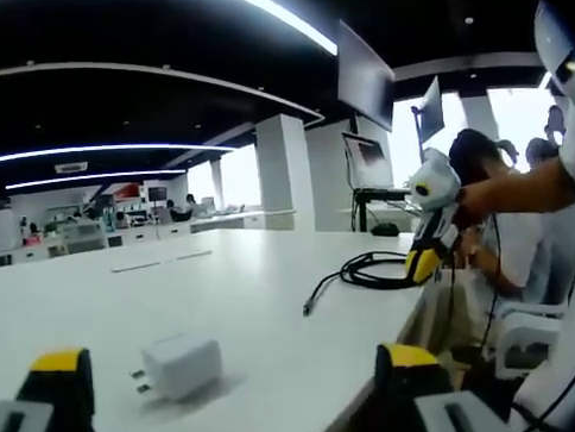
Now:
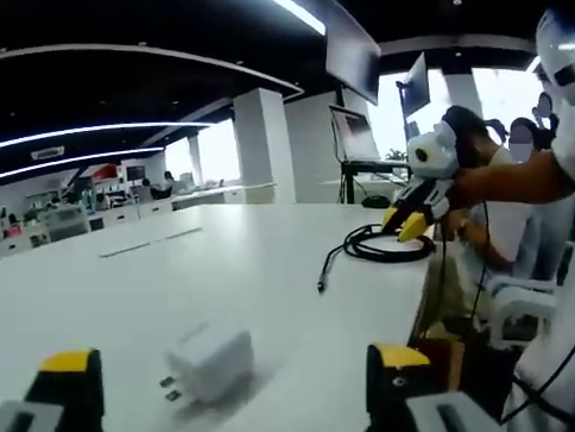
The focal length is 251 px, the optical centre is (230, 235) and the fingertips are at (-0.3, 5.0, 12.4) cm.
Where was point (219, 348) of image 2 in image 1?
[188, 351]
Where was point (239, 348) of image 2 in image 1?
[207, 354]
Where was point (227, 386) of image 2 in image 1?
[194, 386]
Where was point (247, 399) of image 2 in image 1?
[212, 399]
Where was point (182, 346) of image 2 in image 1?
[155, 346]
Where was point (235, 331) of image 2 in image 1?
[206, 339]
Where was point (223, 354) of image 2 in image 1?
[191, 357]
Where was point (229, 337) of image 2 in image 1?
[199, 343]
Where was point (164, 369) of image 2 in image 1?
[140, 364]
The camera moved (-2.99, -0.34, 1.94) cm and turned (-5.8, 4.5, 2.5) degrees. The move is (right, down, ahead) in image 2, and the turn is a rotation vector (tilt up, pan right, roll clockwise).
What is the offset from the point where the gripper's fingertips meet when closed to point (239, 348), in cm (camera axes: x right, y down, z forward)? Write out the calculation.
Match in image 1: (207, 354)
Lens distortion: small
Corrected for the turn = (207, 354) rotated by (5.8, -4.5, -2.5) degrees = (193, 326)
Shift in x = 193 − 239 = -46 px
Pixels from centre = 193 − 230 = -37 px
Depth = (focal length × move right − pixels from centre × move ahead) / shift = (251 × (-2.99) − (-37) × 1.94) / (-46) = (-750.49 − (-71.78)) / (-46) = -678.71 / (-46) = 14.8 cm
Right of the camera ≈ 0.5 cm
Down from the camera ≈ 7.1 cm
Offset = (right, down, depth) − fingertips = (0.5, 7.1, 14.8) − (-0.3, 5.0, 12.4) = (0.8, 2.1, 2.4) cm
Between the fingers? no
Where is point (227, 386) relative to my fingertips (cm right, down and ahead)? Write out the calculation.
Match in image 1: (194, 386)
Lens distortion: too large to triangulate
Depth ≈ 13.3 cm
Right of the camera ≈ -0.2 cm
Down from the camera ≈ 9.2 cm
Offset = (right, down, depth) − fingertips = (-0.2, 9.2, 13.3) − (-0.3, 5.0, 12.4) = (0.1, 4.2, 0.9) cm
Between the fingers? no
